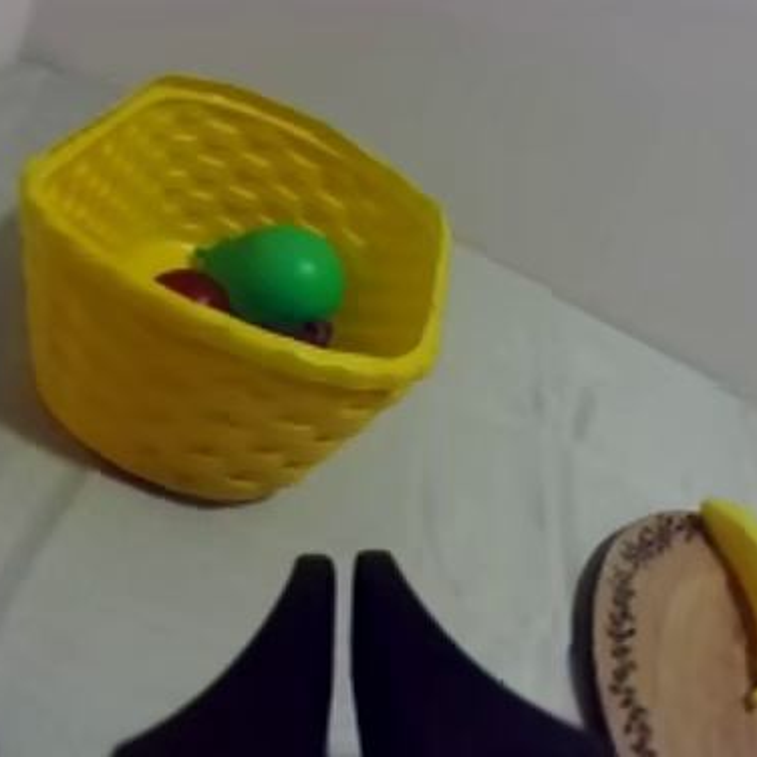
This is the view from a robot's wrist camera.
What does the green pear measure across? 6.5 centimetres.
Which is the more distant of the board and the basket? The board.
